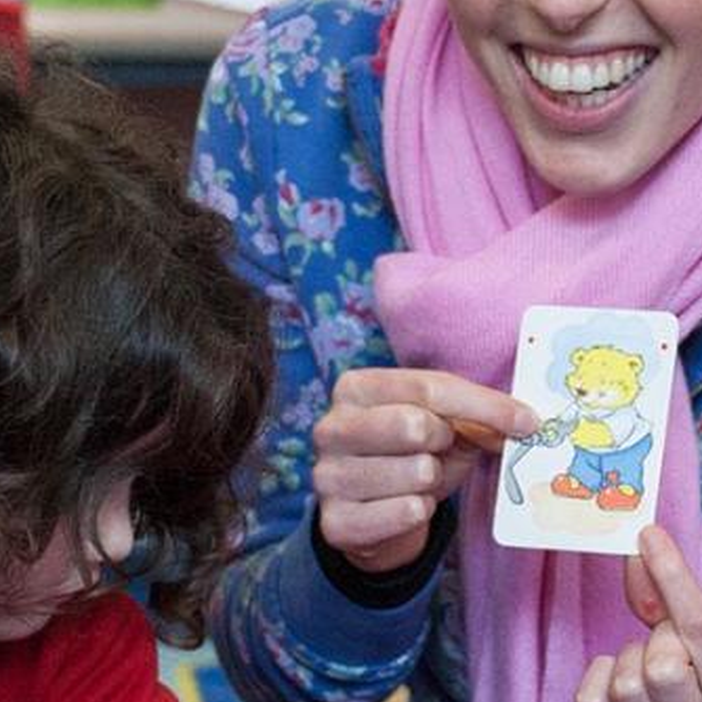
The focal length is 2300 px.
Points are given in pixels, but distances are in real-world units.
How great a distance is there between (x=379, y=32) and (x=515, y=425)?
0.40m

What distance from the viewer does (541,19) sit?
1.49 m

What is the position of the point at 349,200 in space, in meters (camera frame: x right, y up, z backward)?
(0.00, 0.11, -1.70)

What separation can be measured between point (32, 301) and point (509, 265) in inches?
17.7

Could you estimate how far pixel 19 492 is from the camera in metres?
1.22

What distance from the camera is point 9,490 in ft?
3.99

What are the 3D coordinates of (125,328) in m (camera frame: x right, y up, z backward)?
(-0.12, 0.01, -1.23)

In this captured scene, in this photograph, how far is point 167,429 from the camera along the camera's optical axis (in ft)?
4.17

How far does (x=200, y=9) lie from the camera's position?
136 inches

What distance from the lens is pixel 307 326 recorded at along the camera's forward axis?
171cm

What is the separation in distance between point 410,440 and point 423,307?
0.16 meters

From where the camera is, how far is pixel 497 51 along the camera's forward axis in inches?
60.8

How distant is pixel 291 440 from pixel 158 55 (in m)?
1.75

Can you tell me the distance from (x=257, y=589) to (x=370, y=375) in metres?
0.26

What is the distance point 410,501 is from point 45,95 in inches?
13.3

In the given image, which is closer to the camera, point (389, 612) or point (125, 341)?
point (125, 341)

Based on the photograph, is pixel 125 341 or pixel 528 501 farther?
pixel 528 501

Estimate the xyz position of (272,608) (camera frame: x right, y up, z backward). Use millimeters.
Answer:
(-55, -178, -1603)

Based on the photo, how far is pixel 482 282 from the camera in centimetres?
155

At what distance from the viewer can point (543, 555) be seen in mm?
1614
